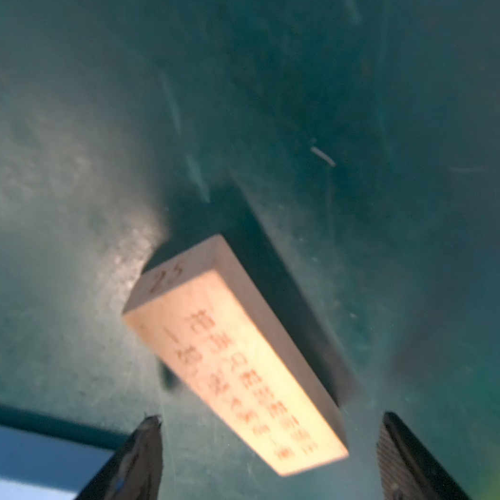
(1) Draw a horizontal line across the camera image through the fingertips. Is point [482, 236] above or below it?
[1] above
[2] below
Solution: 1
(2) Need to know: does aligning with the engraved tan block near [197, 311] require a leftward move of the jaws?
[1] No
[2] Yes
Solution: 2
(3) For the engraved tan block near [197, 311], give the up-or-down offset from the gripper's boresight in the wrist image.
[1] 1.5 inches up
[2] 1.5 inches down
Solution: 1
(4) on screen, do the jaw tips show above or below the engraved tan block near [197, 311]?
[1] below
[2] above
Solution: 1
